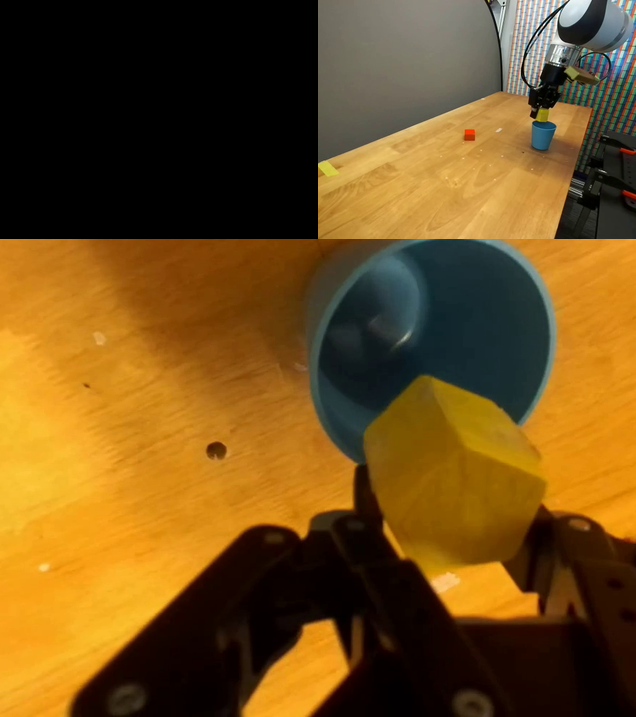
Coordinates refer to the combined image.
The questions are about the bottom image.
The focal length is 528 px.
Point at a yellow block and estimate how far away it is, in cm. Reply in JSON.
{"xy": [458, 478], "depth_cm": 12.2}
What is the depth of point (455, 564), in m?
0.13
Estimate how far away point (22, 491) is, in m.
0.24
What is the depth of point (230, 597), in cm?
9.8
